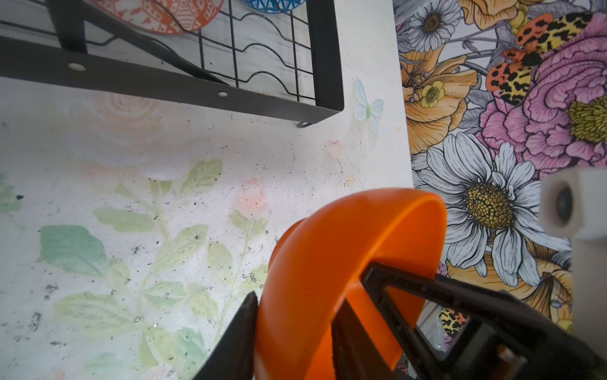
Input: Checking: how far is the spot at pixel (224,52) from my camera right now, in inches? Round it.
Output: ~9 inches
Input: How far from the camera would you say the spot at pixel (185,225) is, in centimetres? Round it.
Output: ~22 centimetres
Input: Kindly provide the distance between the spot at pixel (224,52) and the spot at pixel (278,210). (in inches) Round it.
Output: ~7 inches
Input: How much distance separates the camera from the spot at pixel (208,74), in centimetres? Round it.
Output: ~18 centimetres
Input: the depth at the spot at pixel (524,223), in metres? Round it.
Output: ~0.45 metres
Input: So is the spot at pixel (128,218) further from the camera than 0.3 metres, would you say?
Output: no
